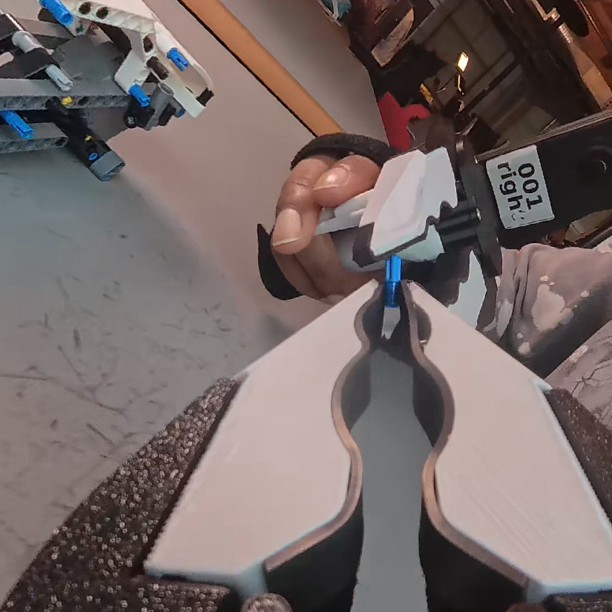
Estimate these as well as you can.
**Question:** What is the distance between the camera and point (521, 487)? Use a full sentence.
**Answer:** From the viewpoint of this photo, point (521, 487) is 69 mm away.

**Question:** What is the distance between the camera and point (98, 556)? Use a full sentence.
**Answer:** From the viewpoint of this photo, point (98, 556) is 69 mm away.

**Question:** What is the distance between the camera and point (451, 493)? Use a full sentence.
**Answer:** From the viewpoint of this photo, point (451, 493) is 70 mm away.

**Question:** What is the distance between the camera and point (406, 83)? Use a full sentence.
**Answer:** From the viewpoint of this photo, point (406, 83) is 3527 mm away.

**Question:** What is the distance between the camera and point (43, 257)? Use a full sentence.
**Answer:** From the viewpoint of this photo, point (43, 257) is 227 mm away.

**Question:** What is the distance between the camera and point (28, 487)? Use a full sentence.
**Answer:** From the viewpoint of this photo, point (28, 487) is 160 mm away.

